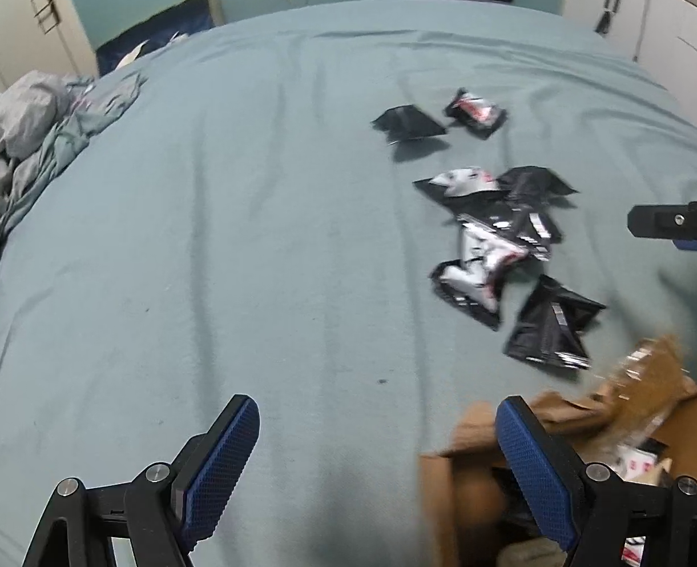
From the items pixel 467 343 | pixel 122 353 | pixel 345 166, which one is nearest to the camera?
pixel 467 343

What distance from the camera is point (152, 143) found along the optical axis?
384mm

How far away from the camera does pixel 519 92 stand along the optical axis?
359mm

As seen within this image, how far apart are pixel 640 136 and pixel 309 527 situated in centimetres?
54.4

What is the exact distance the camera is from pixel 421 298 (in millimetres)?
232

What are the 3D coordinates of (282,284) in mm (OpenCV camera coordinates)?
(-47, 0, 248)

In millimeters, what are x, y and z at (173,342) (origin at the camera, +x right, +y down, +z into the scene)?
(-128, 41, 233)

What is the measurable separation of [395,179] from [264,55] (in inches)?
15.27

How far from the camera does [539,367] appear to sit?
0.651 ft

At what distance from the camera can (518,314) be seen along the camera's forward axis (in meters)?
0.213

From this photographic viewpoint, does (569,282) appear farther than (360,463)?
Yes

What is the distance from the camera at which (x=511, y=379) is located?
19.7cm

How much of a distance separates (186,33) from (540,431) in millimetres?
1798

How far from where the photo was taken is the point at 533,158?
0.967ft

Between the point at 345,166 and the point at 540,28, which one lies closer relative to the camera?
the point at 345,166

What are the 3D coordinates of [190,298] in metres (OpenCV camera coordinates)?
(-0.121, 0.010, 0.251)

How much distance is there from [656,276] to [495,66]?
360 mm

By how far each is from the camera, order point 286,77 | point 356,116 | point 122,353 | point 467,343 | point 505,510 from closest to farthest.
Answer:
point 505,510 → point 467,343 → point 122,353 → point 356,116 → point 286,77

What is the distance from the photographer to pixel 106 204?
0.335 metres

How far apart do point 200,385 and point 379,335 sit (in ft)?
0.408

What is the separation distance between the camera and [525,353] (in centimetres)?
19.8

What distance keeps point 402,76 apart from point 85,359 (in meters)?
0.462

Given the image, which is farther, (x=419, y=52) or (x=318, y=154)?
(x=419, y=52)
